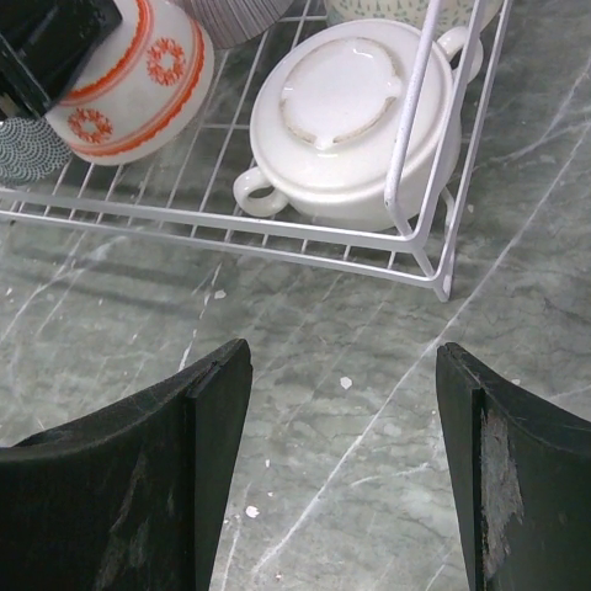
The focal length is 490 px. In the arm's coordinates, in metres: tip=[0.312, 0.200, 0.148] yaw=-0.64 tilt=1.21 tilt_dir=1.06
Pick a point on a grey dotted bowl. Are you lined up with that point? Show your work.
Grey dotted bowl: pixel (20, 150)
Where the gripper would land if it went straight down: (432, 392)
Error right in the picture ≈ -0.246 m
Error up in the picture ≈ 0.150 m
Picture right, in the arm's axes = (cos(yaw), sin(yaw)) = (cos(-0.64), sin(-0.64)) = (0.802, -0.597)
Picture up, in the arm's axes = (-sin(yaw), cos(yaw)) = (0.597, 0.802)
Move = error right × picture right + error up × picture up = -0.246 × (0.802, -0.597) + 0.150 × (0.597, 0.802) = (-0.108, 0.267) m
Goal = tip + move = (0.312, 0.200) + (-0.108, 0.267) = (0.204, 0.467) m
Length of the move = √((-0.108)² + 0.267²) = 0.288 m
Lined up (within 0.02 m)? 0.288 ≥ 0.02, so no
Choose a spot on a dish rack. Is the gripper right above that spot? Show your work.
Dish rack: pixel (172, 197)
Where the gripper would land if it went straight down: (432, 392)
Error right in the picture ≈ -0.194 m
Error up in the picture ≈ 0.152 m
Picture right, in the arm's axes = (cos(yaw), sin(yaw)) = (cos(-0.64), sin(-0.64)) = (0.802, -0.597)
Picture up, in the arm's axes = (-sin(yaw), cos(yaw)) = (0.597, 0.802)
Move = error right × picture right + error up × picture up = -0.194 × (0.802, -0.597) + 0.152 × (0.597, 0.802) = (-0.065, 0.238) m
Goal = tip + move = (0.312, 0.200) + (-0.065, 0.238) = (0.247, 0.438) m
Length of the move = √((-0.065)² + 0.238²) = 0.247 m
Lined up (within 0.02 m)? 0.247 ≥ 0.02, so no
